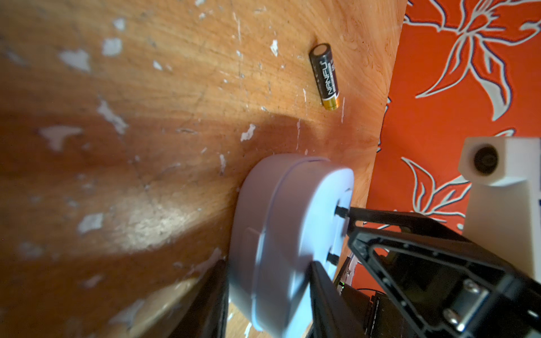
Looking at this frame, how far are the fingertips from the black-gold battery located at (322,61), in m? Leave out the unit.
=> 0.123
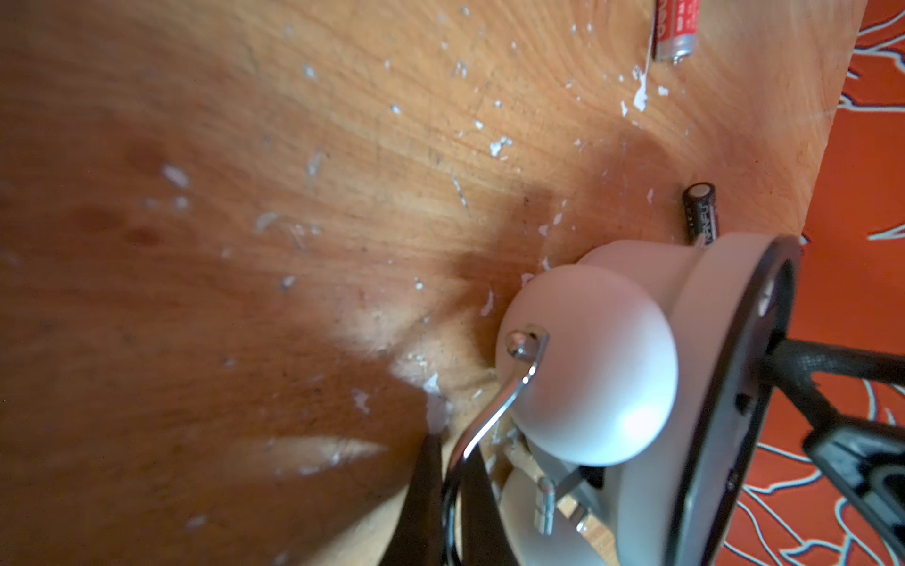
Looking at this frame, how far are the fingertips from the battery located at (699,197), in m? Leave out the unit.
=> 0.173
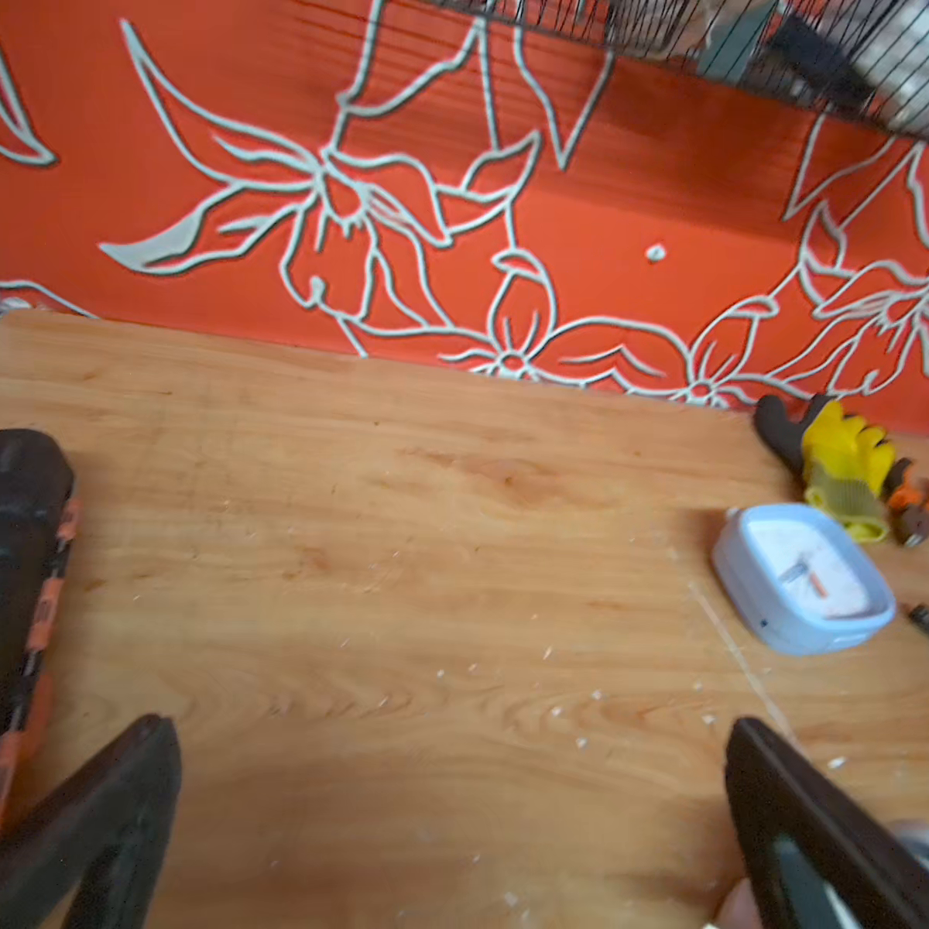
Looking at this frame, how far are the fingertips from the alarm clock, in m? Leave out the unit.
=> 0.318
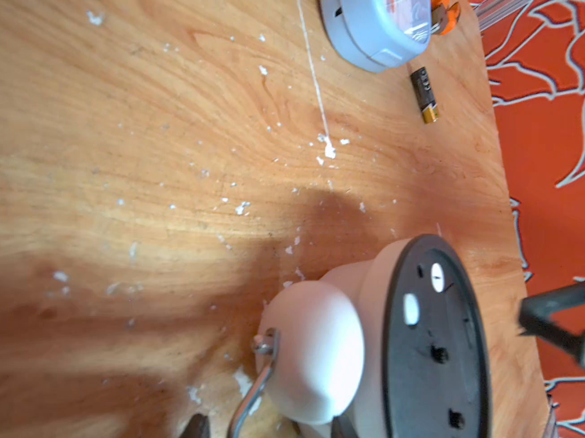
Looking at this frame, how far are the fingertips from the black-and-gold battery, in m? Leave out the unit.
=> 0.326
